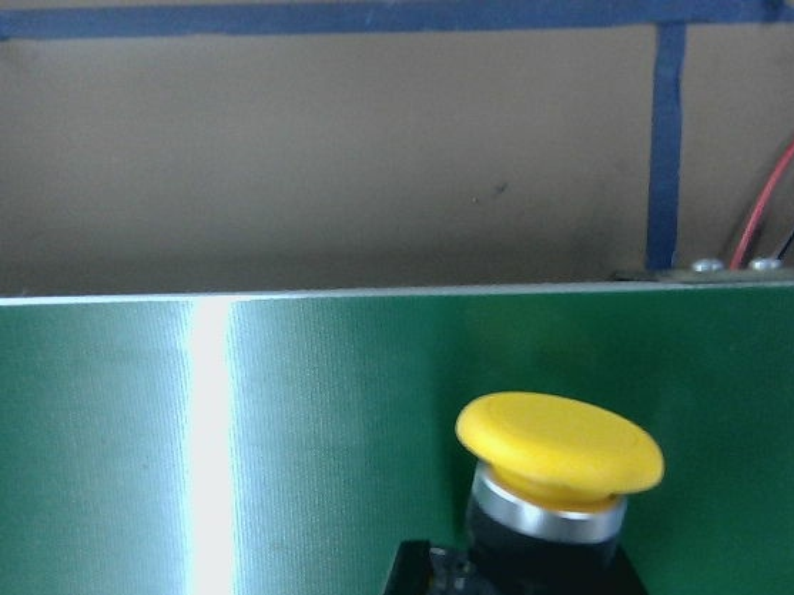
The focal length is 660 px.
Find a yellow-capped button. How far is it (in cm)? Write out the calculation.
Position in the image: (562, 453)
Edge pixels: (457, 428), (660, 478)
Apparent size = sqrt((660 - 457)^2 + (478 - 428)^2) = 209 px
True size ≈ 4.3 cm
Distance from the camera = focal length * true size / apparent size = 660 * 4.3 / 209 = 13.6 cm
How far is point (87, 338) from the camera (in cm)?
17.0
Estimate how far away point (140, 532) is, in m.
0.18
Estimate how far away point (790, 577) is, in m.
0.17
